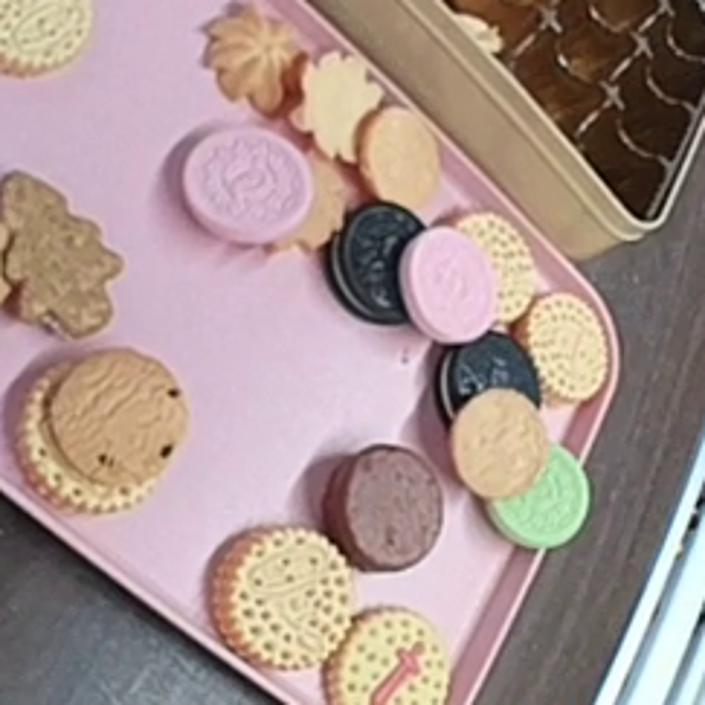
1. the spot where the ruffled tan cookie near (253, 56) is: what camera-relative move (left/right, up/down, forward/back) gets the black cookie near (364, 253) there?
Left by 4.0cm, then up by 7.5cm, then forward by 0.5cm
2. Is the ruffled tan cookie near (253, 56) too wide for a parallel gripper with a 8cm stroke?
No
